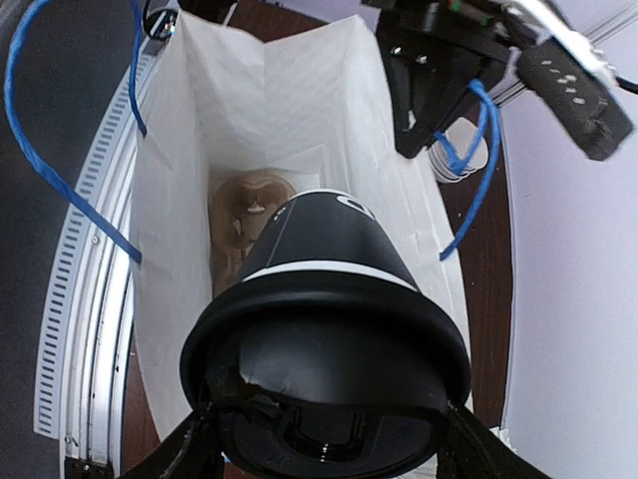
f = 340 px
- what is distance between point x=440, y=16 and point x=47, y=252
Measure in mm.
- roughly 489 mm
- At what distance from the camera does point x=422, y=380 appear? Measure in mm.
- roughly 71 mm
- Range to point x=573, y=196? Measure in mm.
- roughly 581 mm
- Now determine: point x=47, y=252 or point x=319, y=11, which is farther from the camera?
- point x=319, y=11
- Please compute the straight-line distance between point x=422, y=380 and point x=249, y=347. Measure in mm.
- roughly 40 mm
